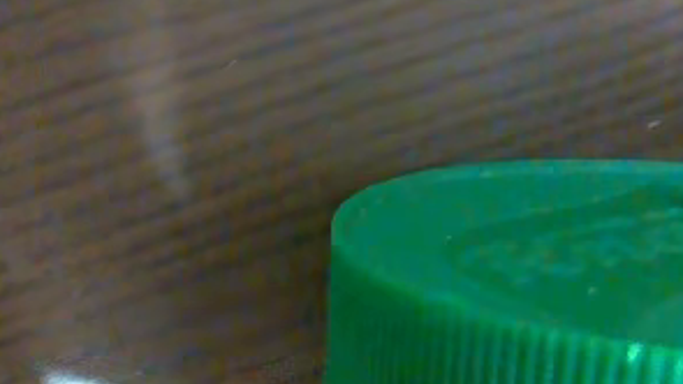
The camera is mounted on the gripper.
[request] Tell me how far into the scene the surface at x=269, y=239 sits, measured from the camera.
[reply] Roughly 10.4 cm from the viewpoint.
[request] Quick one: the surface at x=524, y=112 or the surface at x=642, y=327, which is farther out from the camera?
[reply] The farther one is the surface at x=524, y=112.
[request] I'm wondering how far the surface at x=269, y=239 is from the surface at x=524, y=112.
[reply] Roughly 4.2 cm.
